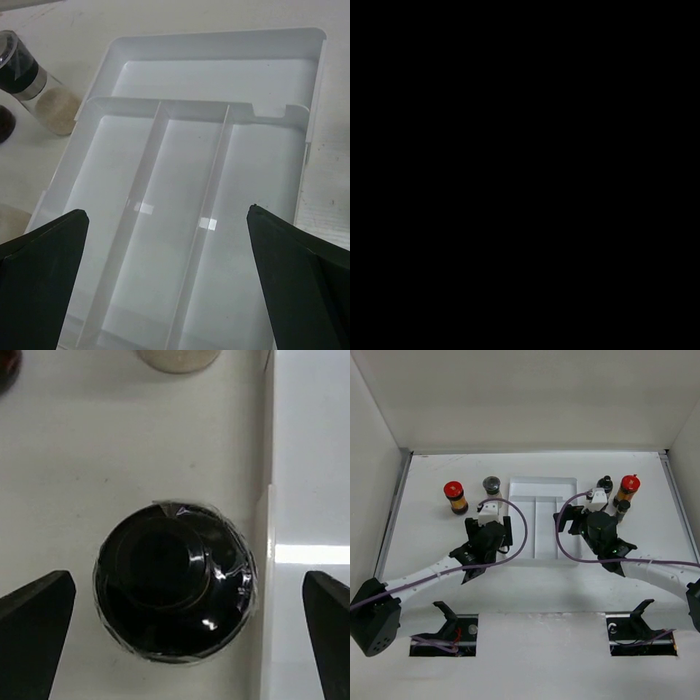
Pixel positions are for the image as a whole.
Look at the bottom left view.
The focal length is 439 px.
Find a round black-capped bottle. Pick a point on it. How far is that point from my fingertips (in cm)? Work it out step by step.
Where the fingertips would meet: at (186, 582), depth ≈ 14.9 cm
Round black-capped bottle: at (172, 595), depth ≈ 12.8 cm
Forward = object depth - fingertip depth = 12.8 - 14.9 = -2.1 cm
Right of the fingertips ≈ -0.4 cm
Down from the fingertips ≈ 0.1 cm
Straight-line distance = √(forward² + right² + down²) = √((-2.1)² + (-0.4)² + 0.1²) = 2.1 cm
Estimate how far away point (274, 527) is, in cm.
22.4
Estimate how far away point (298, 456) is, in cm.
27.6
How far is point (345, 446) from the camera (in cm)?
27.8
